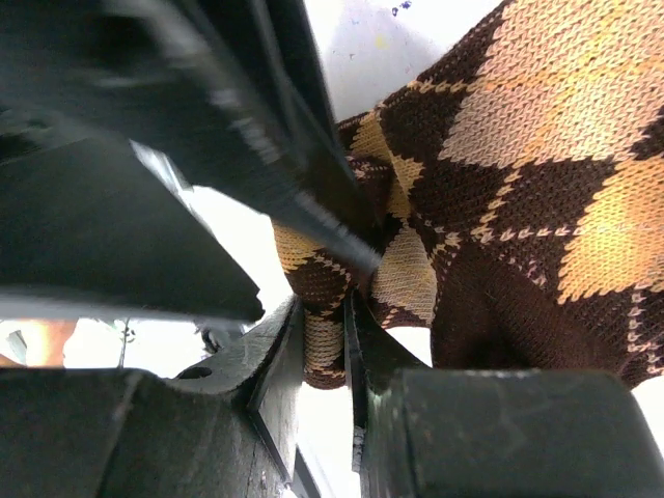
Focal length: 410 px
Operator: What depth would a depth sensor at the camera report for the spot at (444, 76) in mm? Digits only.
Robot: 82
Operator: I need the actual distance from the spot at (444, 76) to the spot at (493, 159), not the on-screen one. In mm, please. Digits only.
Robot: 20
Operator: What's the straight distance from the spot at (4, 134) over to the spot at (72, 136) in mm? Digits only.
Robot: 13
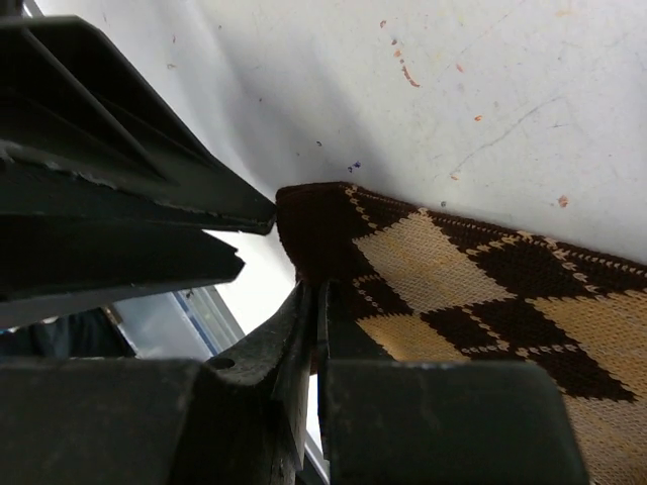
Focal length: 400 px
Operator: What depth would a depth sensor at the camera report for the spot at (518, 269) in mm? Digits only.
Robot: 103
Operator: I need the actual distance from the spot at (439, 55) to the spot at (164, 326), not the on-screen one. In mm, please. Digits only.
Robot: 416
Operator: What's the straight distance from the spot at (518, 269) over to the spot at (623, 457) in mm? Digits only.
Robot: 61
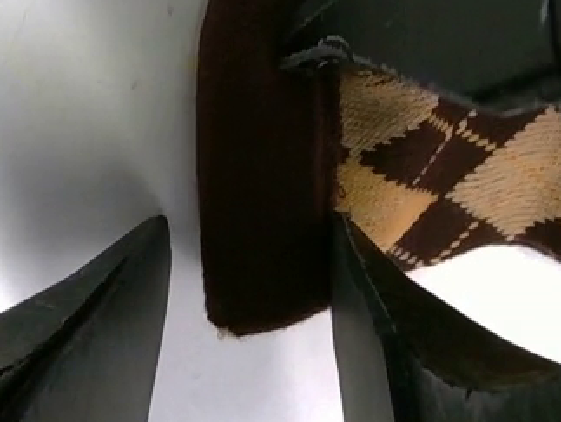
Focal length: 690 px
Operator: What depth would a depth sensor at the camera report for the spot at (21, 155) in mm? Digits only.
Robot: 129
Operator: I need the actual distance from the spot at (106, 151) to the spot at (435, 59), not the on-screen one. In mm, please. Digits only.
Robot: 82
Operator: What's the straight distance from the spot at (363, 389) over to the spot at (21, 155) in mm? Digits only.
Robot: 78
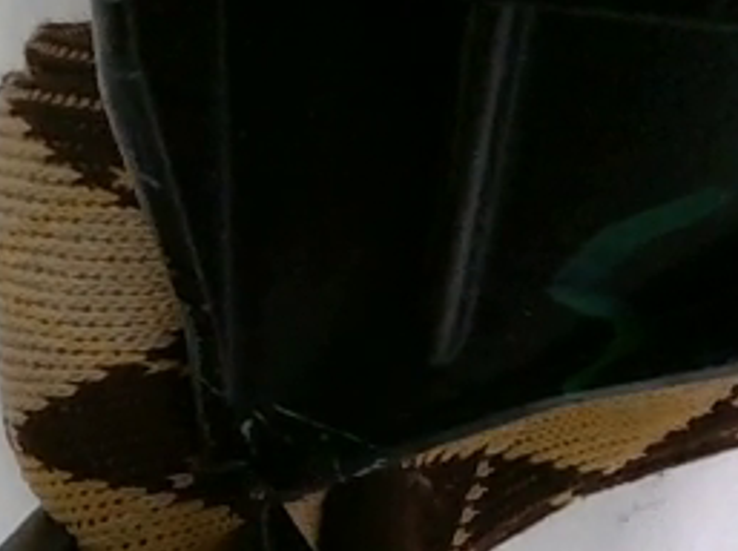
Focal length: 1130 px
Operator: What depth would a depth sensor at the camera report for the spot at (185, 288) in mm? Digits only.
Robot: 96
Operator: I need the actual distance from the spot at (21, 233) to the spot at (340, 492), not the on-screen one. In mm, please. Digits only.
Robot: 53
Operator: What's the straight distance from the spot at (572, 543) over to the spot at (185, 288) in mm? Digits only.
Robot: 96
